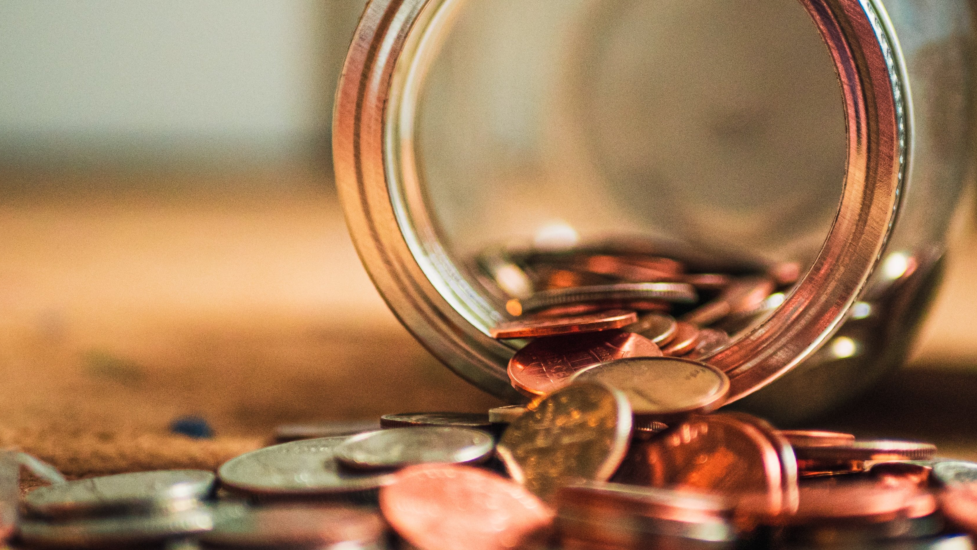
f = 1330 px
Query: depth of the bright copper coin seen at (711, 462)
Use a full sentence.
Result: The z-distance from the camera to the bright copper coin seen at (711, 462) is 15.0 cm.
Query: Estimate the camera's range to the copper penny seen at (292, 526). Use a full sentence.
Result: From where the picture was taken, the copper penny seen at (292, 526) is about 13.7 cm away.
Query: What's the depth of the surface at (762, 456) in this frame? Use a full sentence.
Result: Looking through the camera, the surface at (762, 456) is about 14.6 cm away.
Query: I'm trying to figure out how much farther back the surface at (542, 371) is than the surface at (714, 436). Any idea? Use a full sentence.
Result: The surface at (542, 371) is more remote from the camera than the surface at (714, 436) by 2.5 cm.
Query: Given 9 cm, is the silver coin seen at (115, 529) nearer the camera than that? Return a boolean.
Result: false
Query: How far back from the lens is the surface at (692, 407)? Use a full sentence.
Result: The photo places the surface at (692, 407) at a depth of 15.2 cm.
